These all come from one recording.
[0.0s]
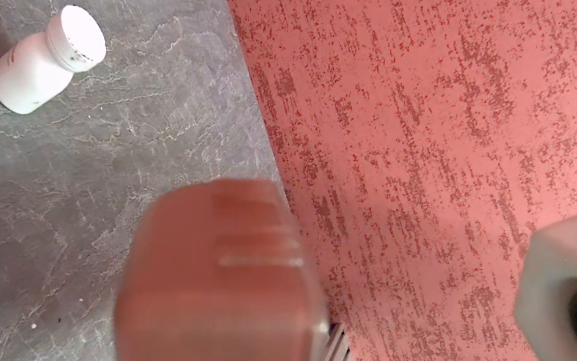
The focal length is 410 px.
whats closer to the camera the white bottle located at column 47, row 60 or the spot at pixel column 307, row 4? The white bottle located at column 47, row 60
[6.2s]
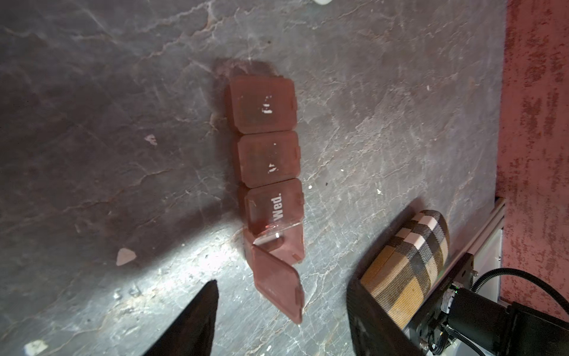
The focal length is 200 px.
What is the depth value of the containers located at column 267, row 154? About 117 millimetres
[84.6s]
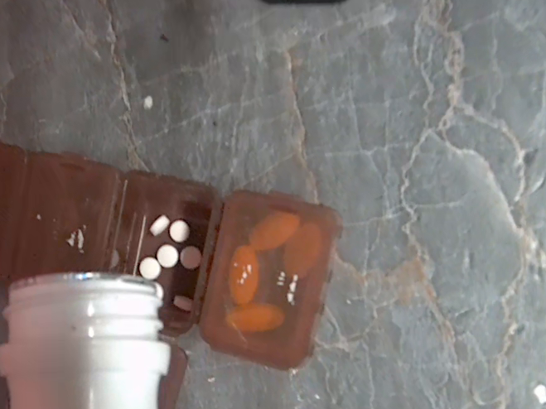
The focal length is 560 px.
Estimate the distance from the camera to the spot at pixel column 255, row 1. About 173 millimetres
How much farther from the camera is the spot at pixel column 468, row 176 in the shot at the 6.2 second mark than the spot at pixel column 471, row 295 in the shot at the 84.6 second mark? 172 millimetres
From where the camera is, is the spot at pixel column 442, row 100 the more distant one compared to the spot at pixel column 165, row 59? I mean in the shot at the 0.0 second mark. Yep
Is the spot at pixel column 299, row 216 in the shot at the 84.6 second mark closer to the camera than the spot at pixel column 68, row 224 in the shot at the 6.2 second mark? Nope
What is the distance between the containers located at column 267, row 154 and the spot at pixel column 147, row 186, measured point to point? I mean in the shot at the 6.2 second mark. About 67 millimetres
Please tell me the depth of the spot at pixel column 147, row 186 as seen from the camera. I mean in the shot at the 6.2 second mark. About 108 millimetres
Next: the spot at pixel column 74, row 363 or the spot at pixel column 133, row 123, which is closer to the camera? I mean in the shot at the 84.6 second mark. The spot at pixel column 74, row 363
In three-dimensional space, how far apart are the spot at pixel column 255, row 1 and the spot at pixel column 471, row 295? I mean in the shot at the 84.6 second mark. About 94 millimetres
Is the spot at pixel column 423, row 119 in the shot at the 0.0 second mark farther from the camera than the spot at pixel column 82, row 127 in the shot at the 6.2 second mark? Yep
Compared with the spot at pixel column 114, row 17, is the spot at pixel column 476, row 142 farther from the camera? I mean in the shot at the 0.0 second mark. Yep
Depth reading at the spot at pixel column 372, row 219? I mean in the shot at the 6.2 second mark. About 214 millimetres
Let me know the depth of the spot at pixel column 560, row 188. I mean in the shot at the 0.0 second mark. About 621 millimetres
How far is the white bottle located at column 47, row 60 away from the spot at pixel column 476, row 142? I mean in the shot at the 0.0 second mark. About 572 millimetres
